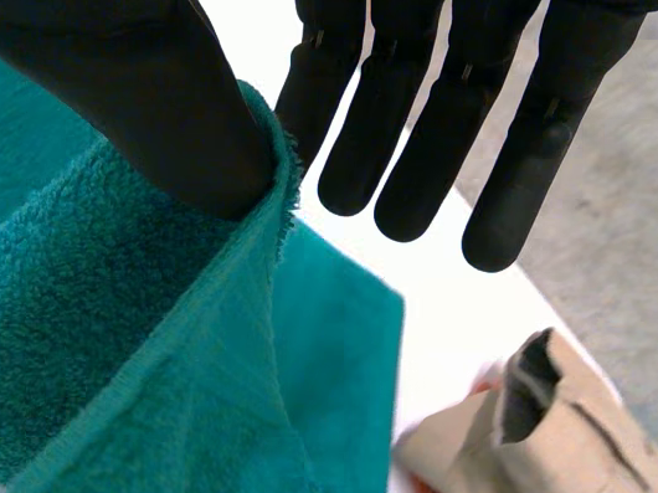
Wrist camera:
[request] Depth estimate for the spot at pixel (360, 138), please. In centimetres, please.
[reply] Around 13.5 cm.
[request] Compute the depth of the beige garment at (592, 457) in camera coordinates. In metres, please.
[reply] It's roughly 0.206 m from the lens.
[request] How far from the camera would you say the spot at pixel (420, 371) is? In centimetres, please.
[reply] 36.5 cm.
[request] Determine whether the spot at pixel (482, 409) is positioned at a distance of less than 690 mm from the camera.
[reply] yes
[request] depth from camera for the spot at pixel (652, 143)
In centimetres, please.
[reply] Maybe 50.4 cm.
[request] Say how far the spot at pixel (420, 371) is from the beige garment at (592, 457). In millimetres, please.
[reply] About 165 mm apart.
